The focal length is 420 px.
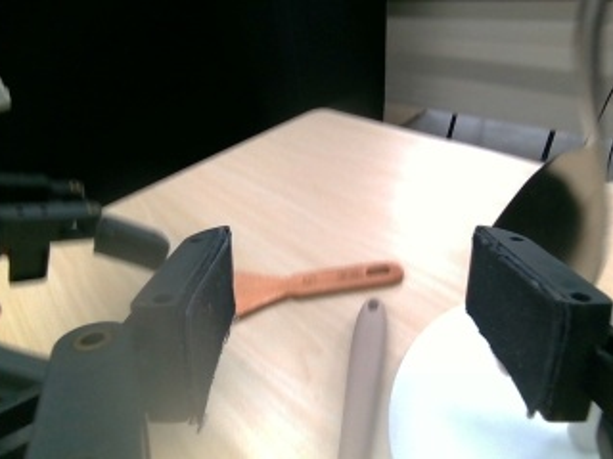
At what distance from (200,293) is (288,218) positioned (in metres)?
0.369

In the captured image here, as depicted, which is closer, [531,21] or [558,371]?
[558,371]

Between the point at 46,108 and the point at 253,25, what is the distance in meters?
0.680

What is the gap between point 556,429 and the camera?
8.60 inches

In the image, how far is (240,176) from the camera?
539 millimetres

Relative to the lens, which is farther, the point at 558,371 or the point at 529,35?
the point at 529,35

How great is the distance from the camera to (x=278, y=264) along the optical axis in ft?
1.255

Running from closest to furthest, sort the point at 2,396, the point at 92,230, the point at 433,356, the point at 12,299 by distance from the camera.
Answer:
the point at 2,396 < the point at 92,230 < the point at 433,356 < the point at 12,299

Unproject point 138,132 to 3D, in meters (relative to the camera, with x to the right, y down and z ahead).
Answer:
(-0.495, -0.286, 1.237)

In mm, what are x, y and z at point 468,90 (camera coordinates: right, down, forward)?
(589, -505, 1494)

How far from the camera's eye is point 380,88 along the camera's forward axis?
4.443ft

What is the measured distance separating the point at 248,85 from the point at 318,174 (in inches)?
41.68

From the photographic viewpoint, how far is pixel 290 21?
1.365 m

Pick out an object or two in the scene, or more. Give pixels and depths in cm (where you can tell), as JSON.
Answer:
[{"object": "beige handle", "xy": [366, 381], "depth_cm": 25.4}, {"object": "hanging dark bowl", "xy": [560, 205]}]

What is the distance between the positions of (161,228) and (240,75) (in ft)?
3.566

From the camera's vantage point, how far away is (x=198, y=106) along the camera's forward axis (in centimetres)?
134.2

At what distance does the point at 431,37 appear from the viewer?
1.487 meters

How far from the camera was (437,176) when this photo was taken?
466mm
